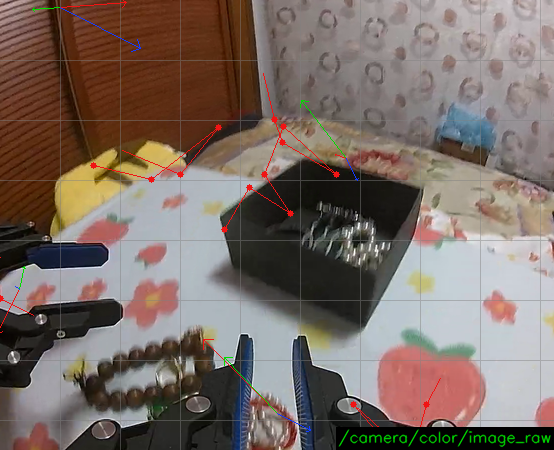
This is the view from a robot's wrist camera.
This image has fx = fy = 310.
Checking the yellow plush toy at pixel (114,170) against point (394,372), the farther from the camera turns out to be the yellow plush toy at pixel (114,170).
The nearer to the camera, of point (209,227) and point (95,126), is point (209,227).
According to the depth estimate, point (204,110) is 1196 mm from the camera.
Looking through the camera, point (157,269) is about 280 mm away.
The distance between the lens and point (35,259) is 164 mm.
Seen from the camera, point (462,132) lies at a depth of 1583 mm.
